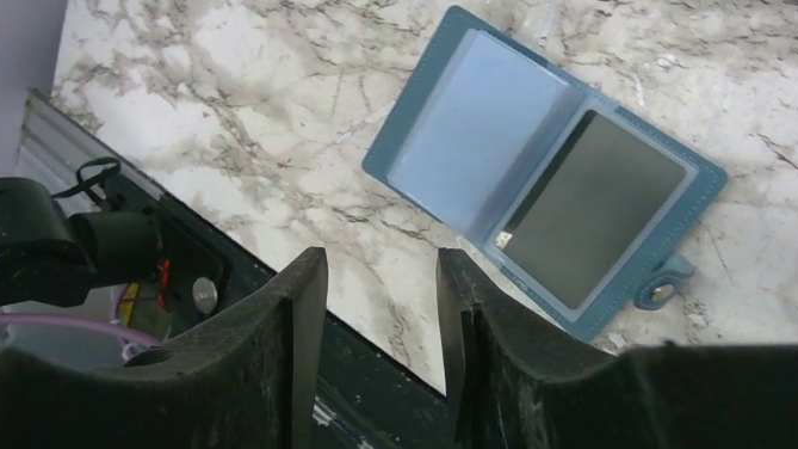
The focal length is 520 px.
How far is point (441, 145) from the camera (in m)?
0.277
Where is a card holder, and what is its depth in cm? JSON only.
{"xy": [527, 161], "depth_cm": 26.2}
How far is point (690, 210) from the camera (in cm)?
22.7
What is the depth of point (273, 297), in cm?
10.1
